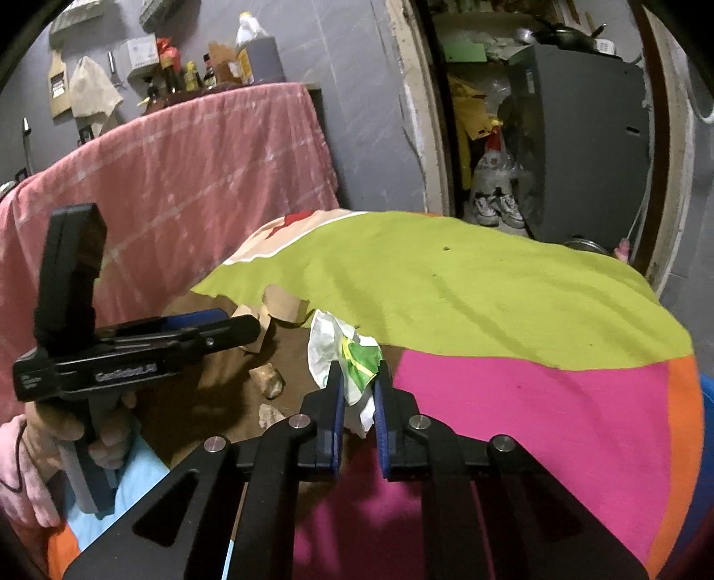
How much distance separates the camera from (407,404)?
0.088 m

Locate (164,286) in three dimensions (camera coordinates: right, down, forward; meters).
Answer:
(-0.251, -0.014, 0.301)

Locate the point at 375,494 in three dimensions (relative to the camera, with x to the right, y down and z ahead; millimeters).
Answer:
(10, 87, 99)

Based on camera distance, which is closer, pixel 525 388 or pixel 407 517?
pixel 407 517

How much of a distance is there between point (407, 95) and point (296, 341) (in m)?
0.578

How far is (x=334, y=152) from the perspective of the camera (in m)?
0.628

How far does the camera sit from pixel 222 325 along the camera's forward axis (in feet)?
0.493

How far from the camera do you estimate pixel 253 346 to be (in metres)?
0.183

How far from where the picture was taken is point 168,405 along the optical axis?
0.155 m

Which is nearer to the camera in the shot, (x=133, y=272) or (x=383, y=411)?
(x=383, y=411)

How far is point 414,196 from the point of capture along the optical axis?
0.641 m

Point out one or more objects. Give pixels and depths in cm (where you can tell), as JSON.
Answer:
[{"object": "grey cabinet", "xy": [580, 147]}, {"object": "pink draped cloth", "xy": [179, 179], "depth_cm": 28.5}]

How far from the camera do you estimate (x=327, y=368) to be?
0.402ft

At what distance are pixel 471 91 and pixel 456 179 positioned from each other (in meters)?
0.540

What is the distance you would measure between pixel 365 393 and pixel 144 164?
13.94 inches

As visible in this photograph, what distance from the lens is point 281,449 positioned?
64 millimetres

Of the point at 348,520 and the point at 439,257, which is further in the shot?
the point at 439,257

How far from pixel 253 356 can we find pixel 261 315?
3.1 cm
